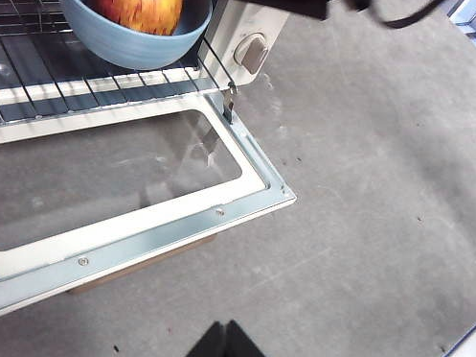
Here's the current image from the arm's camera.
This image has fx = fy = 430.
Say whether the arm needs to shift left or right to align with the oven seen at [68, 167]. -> Left.
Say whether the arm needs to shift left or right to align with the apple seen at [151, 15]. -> Left.
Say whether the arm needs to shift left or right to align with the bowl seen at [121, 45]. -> Left.
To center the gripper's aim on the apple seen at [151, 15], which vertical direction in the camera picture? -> It's up.
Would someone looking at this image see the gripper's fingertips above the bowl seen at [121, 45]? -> No.
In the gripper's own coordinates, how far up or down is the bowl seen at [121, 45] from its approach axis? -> Nudge it 3.3 in up.
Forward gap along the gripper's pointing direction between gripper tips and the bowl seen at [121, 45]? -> Roughly 10.3 in.
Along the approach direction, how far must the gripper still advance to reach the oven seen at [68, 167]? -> About 11.2 in, forward only.
